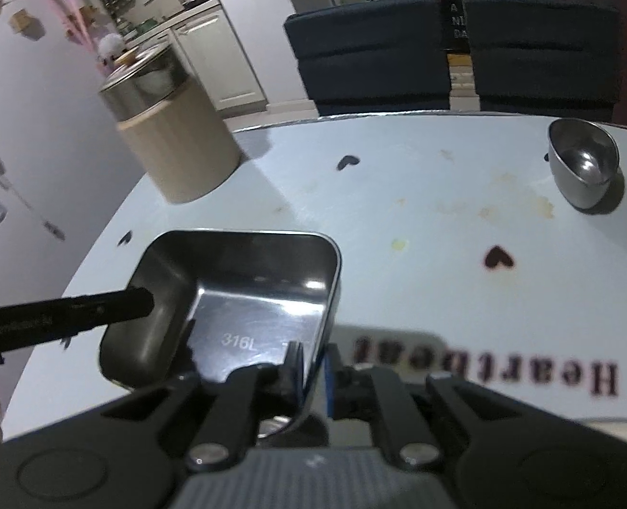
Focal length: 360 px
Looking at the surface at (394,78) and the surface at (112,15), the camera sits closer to the surface at (394,78).
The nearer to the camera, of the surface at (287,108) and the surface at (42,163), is the surface at (42,163).
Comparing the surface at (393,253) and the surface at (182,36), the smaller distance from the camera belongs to the surface at (393,253).
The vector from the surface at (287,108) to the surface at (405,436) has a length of 238 centimetres.
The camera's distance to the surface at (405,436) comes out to 6 centimetres.
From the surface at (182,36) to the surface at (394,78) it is 193 centimetres.
